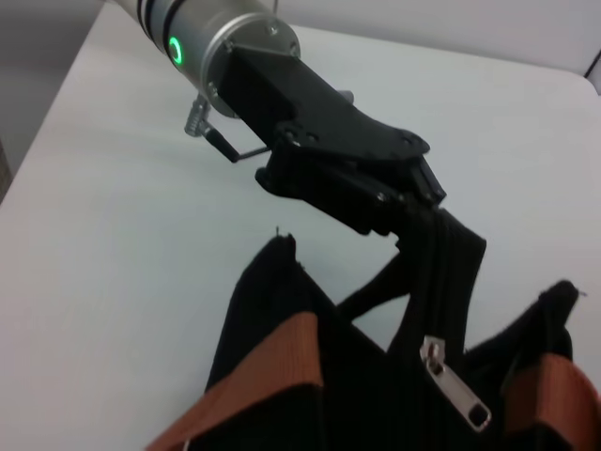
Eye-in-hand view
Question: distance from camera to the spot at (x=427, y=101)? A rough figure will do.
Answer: 616 millimeters

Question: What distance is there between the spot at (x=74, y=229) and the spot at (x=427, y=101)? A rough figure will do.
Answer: 381 millimeters

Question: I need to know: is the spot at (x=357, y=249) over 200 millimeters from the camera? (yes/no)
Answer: yes

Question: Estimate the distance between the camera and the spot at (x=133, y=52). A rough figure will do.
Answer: 586 millimeters

